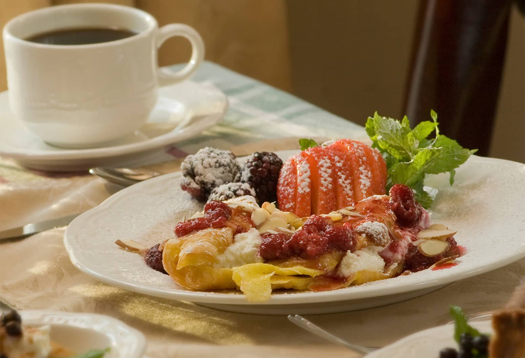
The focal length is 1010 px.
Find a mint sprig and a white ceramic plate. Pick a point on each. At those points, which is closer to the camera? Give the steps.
Mint sprig: at (415, 152), depth ≈ 51.7 cm
White ceramic plate: at (426, 342), depth ≈ 36.0 cm
Depths: 36.0 < 51.7
Closer: white ceramic plate
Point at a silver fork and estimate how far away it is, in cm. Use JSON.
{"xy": [328, 335], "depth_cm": 39.0}
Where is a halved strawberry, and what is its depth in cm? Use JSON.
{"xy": [321, 180], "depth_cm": 50.5}
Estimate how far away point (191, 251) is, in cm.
42.4
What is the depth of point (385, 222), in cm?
44.8
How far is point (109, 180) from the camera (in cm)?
55.1
